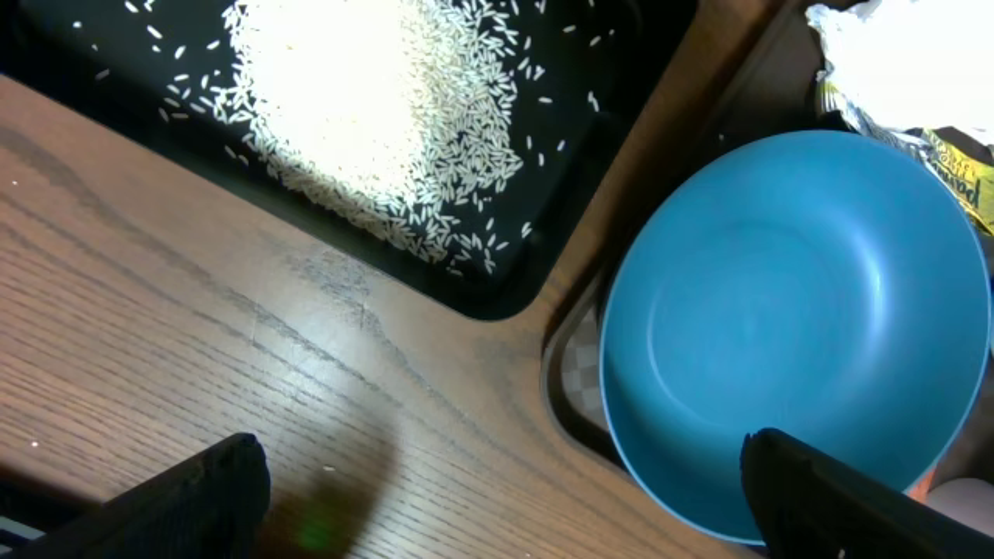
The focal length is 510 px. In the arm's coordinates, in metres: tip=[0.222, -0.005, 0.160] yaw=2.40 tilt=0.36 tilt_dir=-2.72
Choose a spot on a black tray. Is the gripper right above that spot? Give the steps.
Black tray: pixel (50, 56)
Where the gripper would land: (451, 311)
Gap right in the picture ≈ -0.177 m
Gap up in the picture ≈ 0.115 m
Picture right, in the arm's axes = (cos(yaw), sin(yaw)) = (cos(2.40), sin(2.40)) = (-0.737, 0.675)
Picture up, in the arm's axes = (-sin(yaw), cos(yaw)) = (-0.675, -0.737)
Move = gap right × picture right + gap up × picture up = -0.177 × (-0.737, 0.675) + 0.115 × (-0.675, -0.737) = (0.053, -0.204) m
New position = tip + move = (0.222, -0.005) + (0.053, -0.204) = (0.275, -0.209) m
Length of the move = √(0.053² + (-0.204)²) = 0.211 m
Lined up (within 0.02 m)? 0.211 ≥ 0.02, so no
